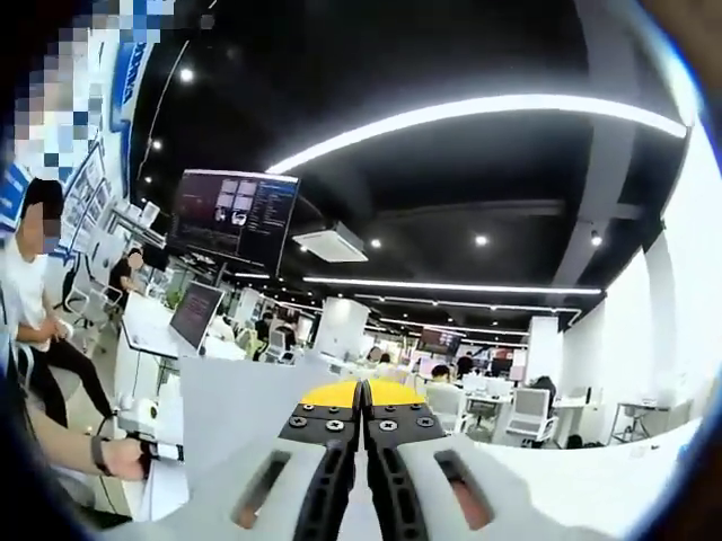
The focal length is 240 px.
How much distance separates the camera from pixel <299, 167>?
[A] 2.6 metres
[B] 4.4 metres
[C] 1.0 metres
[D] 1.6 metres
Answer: [A]
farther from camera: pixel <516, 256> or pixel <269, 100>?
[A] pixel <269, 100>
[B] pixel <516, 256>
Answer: [B]
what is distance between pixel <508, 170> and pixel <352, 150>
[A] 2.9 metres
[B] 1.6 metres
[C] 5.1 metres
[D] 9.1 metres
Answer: [B]
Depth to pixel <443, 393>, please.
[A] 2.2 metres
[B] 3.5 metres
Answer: [A]
